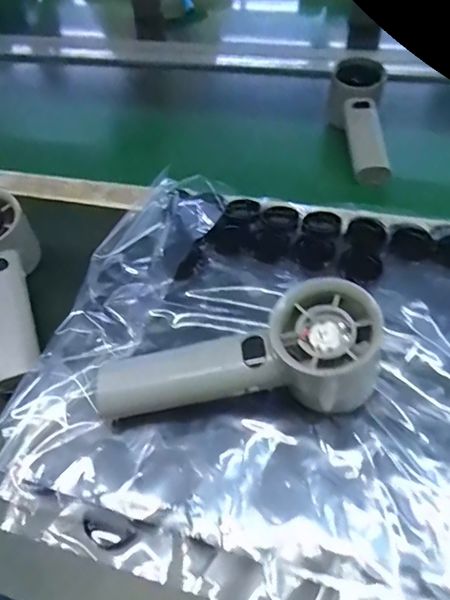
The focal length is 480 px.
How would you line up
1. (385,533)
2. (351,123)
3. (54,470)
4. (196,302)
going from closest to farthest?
(385,533) → (54,470) → (196,302) → (351,123)

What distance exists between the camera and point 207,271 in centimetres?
35.4

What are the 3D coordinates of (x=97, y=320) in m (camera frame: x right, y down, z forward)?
(-0.085, 0.014, 0.319)

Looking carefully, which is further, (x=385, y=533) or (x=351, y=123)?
(x=351, y=123)

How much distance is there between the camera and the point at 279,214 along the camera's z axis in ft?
1.24

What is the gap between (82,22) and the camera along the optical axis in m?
1.23

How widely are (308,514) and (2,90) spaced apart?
1.08m

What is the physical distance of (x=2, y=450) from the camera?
26.5 centimetres

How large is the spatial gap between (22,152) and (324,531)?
1.15 metres

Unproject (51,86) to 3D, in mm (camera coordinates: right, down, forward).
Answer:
(-403, -497, 1106)

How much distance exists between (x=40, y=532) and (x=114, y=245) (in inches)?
7.73

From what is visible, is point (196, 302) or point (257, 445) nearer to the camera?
point (257, 445)

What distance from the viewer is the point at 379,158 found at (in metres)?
0.45

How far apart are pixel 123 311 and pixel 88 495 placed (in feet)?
0.38

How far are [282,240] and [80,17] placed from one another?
1.18 meters

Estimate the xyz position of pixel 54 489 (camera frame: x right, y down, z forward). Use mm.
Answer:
(-95, 106, 265)

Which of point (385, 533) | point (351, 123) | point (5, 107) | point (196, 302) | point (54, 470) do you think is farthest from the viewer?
point (5, 107)

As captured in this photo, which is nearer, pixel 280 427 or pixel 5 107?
pixel 280 427

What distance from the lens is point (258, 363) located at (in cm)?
25.7

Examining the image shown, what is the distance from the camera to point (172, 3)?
870 mm

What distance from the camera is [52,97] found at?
1.12m

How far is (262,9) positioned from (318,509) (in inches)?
49.66

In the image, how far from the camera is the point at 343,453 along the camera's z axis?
26.2 cm
